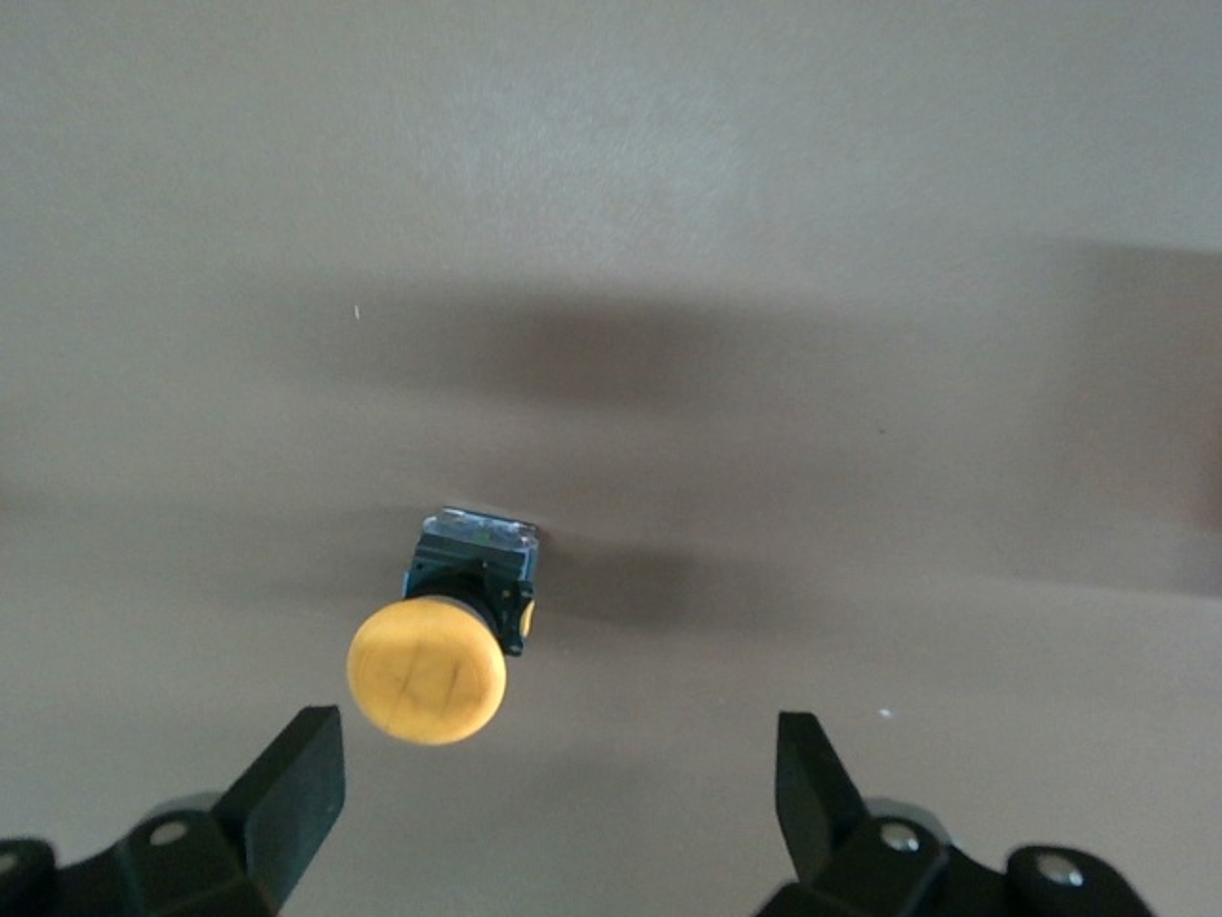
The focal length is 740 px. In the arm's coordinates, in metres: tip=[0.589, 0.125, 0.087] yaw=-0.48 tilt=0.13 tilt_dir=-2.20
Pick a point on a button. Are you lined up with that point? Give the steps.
Button: at (428, 671)
Going straight down, the gripper lands at: (586, 567)
Error right in the picture ≈ -0.035 m
Error up in the picture ≈ 0.006 m, ignoring height (the point only appears below the landing spot because of the viewpoint)
Picture right, in the arm's axes = (cos(yaw), sin(yaw)) = (cos(-0.48), sin(-0.48)) = (0.887, -0.462)
Picture up, in the arm's axes = (-sin(yaw), cos(yaw)) = (0.462, 0.887)
Move = error right · picture right + error up · picture up = -0.035 · (0.887, -0.462) + 0.006 · (0.462, 0.887) = (-0.028, 0.021) m
Goal = tip + move = (0.589, 0.125) + (-0.028, 0.021) = (0.561, 0.146) m
Distance to move = √((-0.028)² + 0.021²) = 0.035 m
Lined up (within 0.02 m)? 0.035 ≥ 0.02, so no
